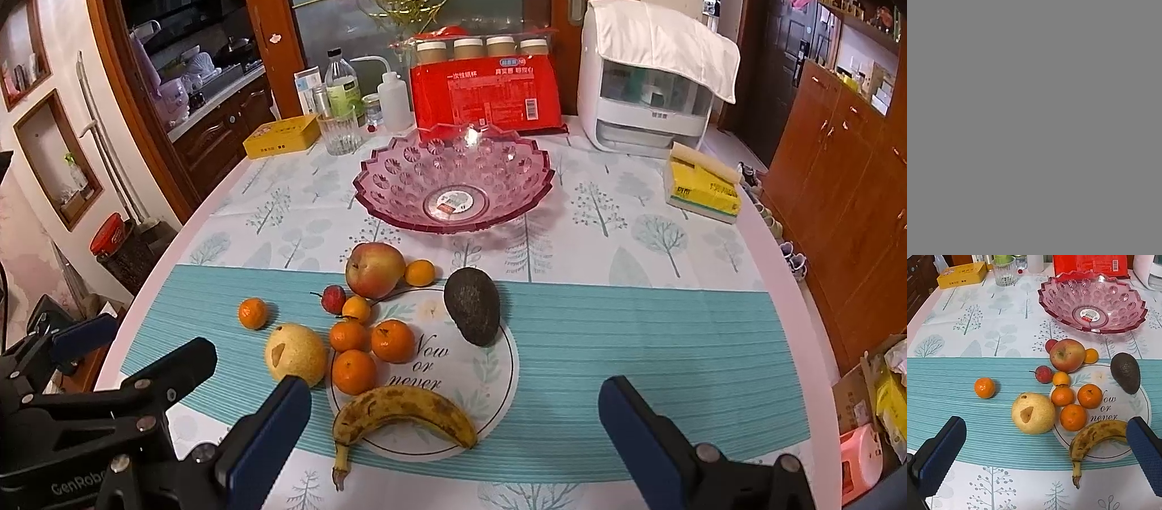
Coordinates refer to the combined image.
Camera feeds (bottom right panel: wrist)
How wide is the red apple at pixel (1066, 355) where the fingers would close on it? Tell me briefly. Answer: Roughly 6.6 centimetres.
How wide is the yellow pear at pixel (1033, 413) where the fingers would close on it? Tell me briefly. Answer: Roughly 7.0 centimetres.
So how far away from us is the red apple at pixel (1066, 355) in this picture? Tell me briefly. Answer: Depth: 34.4 centimetres.
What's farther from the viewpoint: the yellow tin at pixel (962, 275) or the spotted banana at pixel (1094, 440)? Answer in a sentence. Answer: The yellow tin is further away.
